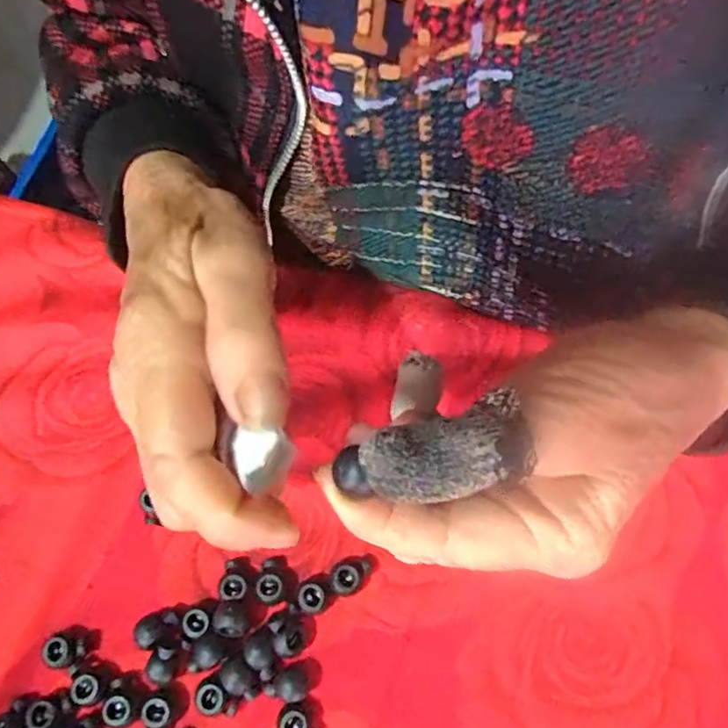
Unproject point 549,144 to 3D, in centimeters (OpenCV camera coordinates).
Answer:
(6.1, -7.1, 19.6)

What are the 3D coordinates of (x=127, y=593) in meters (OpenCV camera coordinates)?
(-0.109, 0.106, 0.259)

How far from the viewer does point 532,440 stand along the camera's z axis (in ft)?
0.528

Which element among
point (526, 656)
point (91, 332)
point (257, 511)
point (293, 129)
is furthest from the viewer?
point (91, 332)

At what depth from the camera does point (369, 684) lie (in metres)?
0.247

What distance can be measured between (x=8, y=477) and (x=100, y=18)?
0.704ft

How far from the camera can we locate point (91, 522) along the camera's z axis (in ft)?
0.873

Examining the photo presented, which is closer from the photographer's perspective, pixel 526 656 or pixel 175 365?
pixel 175 365

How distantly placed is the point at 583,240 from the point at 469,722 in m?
0.201

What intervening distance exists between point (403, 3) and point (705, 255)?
0.146 metres

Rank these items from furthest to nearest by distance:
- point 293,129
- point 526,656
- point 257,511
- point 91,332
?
point 91,332, point 526,656, point 293,129, point 257,511

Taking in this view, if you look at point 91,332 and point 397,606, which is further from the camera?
point 91,332

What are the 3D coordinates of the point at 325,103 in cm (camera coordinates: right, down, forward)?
(-1.3, -8.7, 19.9)

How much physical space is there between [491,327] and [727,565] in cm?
15.2

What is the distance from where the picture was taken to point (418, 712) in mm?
242

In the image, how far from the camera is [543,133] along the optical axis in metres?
0.195

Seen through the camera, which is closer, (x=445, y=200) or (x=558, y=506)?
(x=558, y=506)

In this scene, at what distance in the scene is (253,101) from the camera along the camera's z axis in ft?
0.757

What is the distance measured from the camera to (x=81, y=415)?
27.5cm

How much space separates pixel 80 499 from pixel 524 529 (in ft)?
0.680

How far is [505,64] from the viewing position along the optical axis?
0.182 meters

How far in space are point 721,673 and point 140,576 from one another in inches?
10.26

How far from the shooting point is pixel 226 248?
173mm
